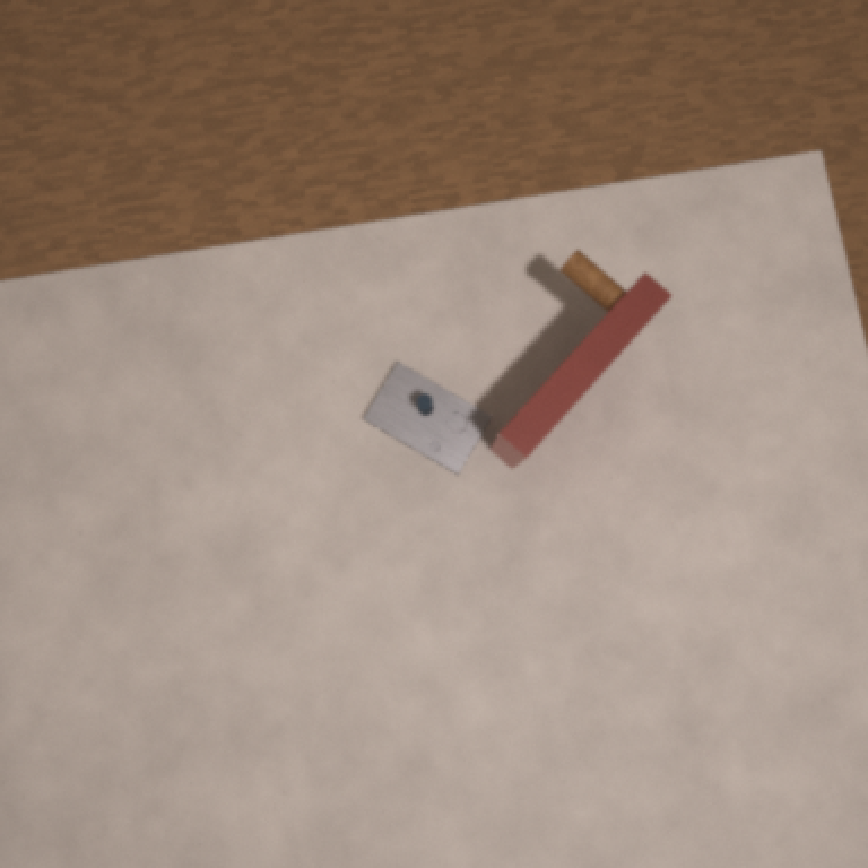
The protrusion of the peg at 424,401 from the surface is 3.5 cm.
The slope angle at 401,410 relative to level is 0 deg.
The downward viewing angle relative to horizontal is 83 deg.
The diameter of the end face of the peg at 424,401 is 1.3 cm.
